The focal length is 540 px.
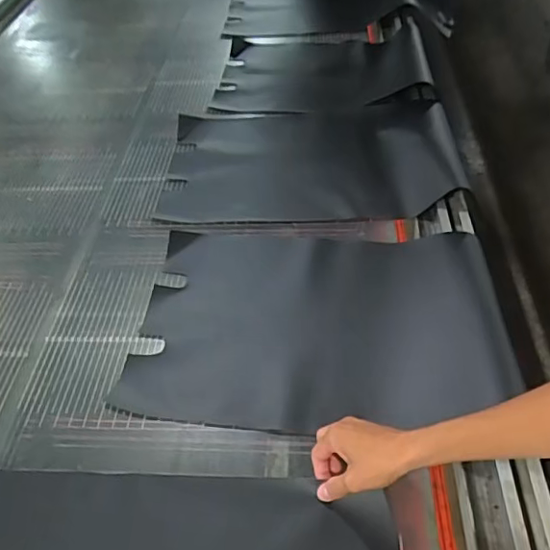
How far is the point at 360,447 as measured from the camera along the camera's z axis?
564mm

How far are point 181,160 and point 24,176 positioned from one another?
31.5cm

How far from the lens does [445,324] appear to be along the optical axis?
74.5 centimetres

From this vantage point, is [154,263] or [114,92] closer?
[154,263]

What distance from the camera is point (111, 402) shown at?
0.710 m

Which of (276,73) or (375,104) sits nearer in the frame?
(375,104)

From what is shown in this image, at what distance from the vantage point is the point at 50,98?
128.5 centimetres

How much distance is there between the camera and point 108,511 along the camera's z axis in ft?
1.958

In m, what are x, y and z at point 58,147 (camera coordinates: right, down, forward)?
(-0.454, -0.267, 1.120)

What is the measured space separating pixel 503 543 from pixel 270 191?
0.682 metres

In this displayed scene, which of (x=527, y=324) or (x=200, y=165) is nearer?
(x=200, y=165)

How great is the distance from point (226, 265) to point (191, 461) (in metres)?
0.324

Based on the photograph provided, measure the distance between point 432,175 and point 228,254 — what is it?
0.426 metres

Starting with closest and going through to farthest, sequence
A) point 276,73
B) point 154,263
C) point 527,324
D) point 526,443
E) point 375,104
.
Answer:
point 526,443, point 154,263, point 375,104, point 276,73, point 527,324

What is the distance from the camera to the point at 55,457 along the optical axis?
66.7 centimetres

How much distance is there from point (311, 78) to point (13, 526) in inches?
42.43

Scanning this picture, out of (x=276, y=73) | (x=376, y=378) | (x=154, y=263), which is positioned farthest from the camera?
(x=276, y=73)

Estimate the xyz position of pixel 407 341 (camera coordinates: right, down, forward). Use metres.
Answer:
(0.181, 0.092, 0.734)

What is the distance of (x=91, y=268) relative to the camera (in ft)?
2.888

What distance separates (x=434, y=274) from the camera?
0.809 metres

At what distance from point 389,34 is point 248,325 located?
1054 mm

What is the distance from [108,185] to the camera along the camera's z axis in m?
1.034

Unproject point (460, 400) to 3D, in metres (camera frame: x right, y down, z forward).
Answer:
(0.241, 0.163, 0.697)
